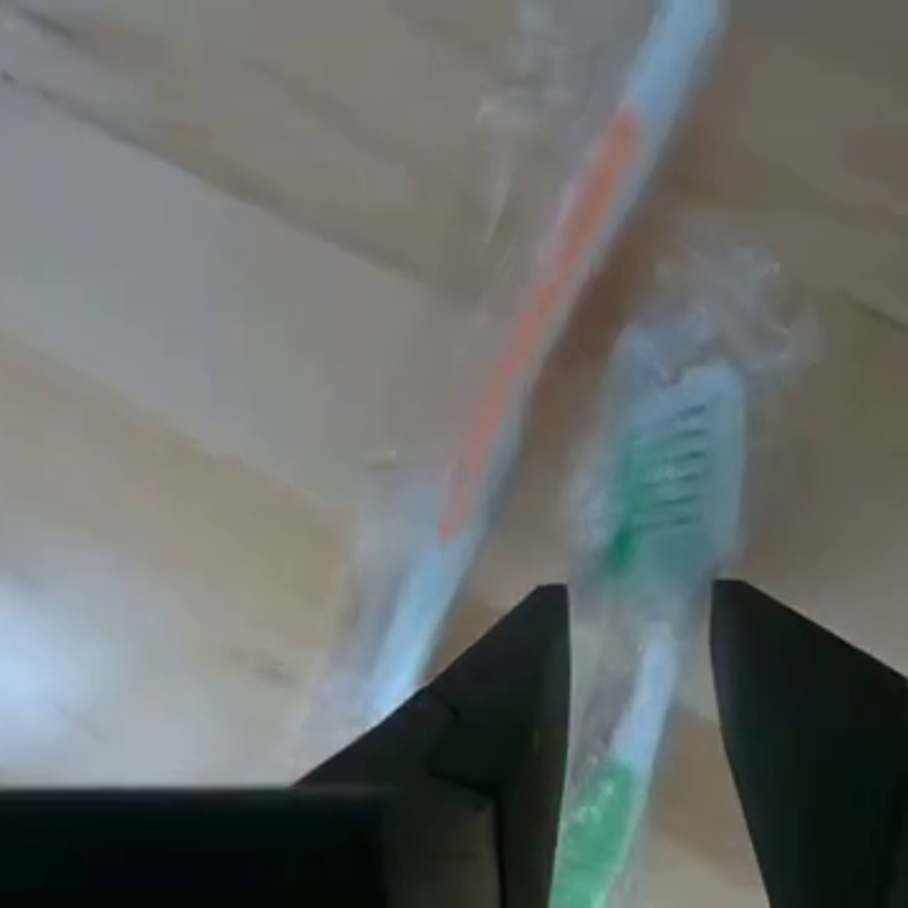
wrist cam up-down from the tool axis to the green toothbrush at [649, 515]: up 1 cm
